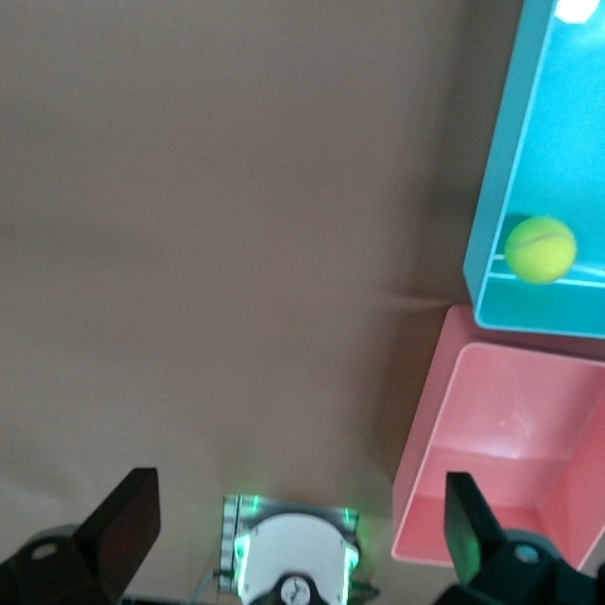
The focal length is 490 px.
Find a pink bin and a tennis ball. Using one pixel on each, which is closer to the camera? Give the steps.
Pink bin: at (555, 421), depth ≈ 57.9 cm
Tennis ball: at (541, 246), depth ≈ 44.8 cm
Depths: 44.8 < 57.9
Closer: tennis ball
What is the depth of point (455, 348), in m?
0.462
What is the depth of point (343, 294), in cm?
52.3
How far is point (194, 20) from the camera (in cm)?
44.1
